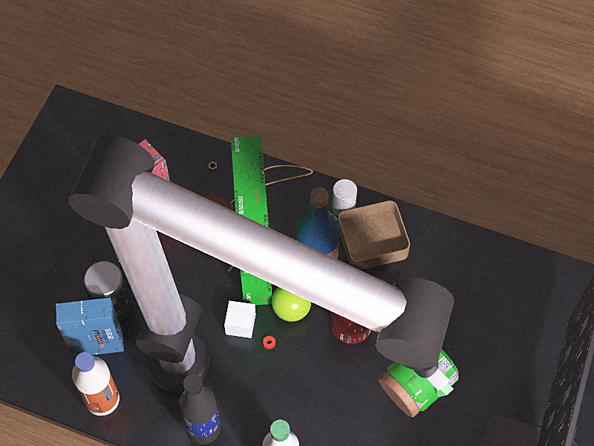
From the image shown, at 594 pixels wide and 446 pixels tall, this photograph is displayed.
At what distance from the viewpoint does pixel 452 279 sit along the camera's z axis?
2.118 metres

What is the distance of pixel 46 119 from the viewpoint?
2.283 metres

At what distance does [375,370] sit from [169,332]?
41.2 cm

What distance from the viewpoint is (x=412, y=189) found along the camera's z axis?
314.4 centimetres

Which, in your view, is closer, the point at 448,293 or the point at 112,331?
the point at 448,293

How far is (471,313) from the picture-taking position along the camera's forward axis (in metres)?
2.087

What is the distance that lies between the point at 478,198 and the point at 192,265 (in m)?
1.229

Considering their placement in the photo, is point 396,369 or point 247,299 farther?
point 247,299

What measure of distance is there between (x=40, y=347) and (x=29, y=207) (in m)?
0.294

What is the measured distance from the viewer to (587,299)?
1758 mm

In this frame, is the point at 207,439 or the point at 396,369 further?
the point at 207,439

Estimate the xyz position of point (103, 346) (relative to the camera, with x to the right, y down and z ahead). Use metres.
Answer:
(-0.345, 0.221, 2.020)

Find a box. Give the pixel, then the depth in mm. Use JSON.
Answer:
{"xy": [90, 326], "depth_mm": 1934}

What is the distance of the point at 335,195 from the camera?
6.957 feet

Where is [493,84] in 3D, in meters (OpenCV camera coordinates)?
(0.574, -0.405, 3.308)

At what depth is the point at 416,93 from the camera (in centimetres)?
329.3

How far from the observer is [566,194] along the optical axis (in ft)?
10.295

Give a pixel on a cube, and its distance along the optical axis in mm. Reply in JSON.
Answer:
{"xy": [240, 319], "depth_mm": 2030}

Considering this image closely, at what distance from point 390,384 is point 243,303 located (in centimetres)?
42.7
